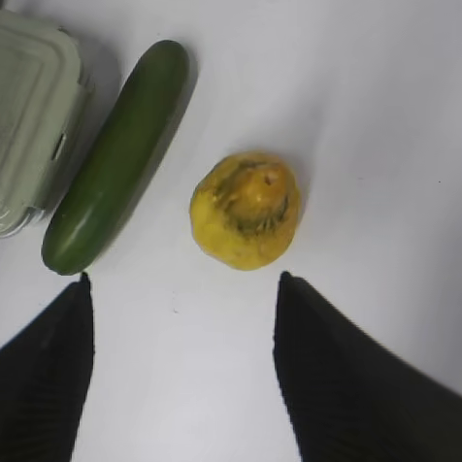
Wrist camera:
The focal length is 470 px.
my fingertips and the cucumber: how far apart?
The cucumber lies roughly 0.208m from the fingertips.
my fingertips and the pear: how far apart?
The pear lies roughly 0.146m from the fingertips.
